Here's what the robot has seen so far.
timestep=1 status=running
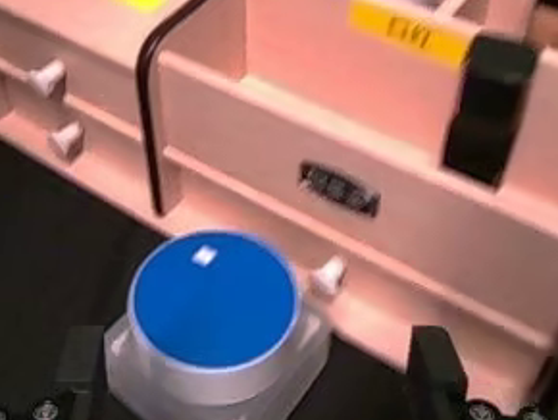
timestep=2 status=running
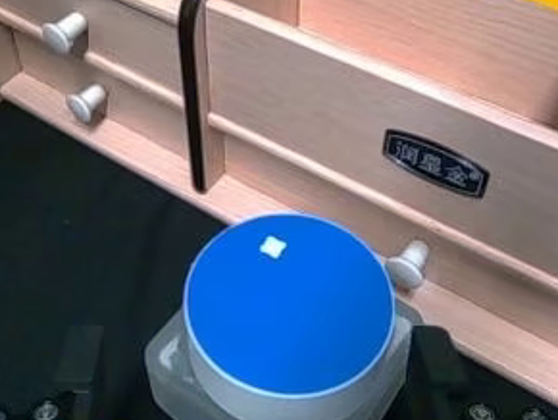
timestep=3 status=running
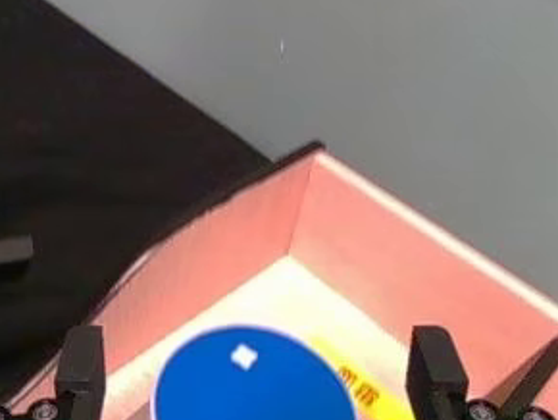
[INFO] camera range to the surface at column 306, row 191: 301 mm
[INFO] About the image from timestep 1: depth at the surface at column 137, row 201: 336 mm
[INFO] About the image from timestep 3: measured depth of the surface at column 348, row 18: 433 mm
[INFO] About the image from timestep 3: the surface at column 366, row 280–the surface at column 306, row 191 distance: 41 mm
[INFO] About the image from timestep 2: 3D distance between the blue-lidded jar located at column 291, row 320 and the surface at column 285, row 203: 87 mm
